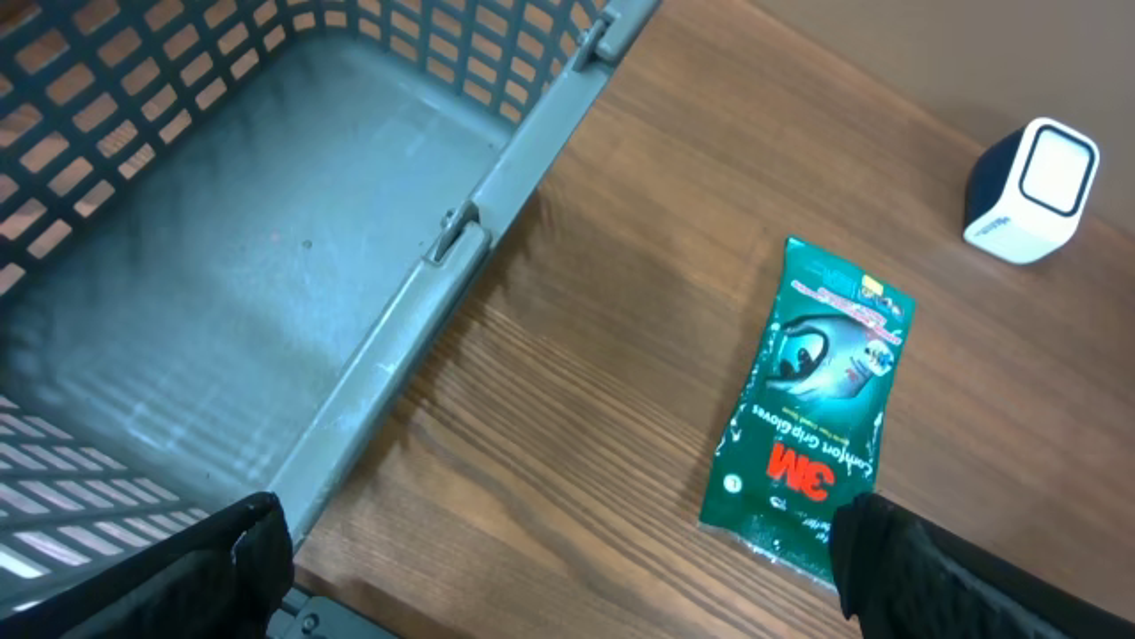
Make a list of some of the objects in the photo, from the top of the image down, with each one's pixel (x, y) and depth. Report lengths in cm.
1. white and black cube: [1027, 194], 57.5 cm
2. gray plastic crate: [233, 233], 42.1 cm
3. green glove package: [802, 437], 47.4 cm

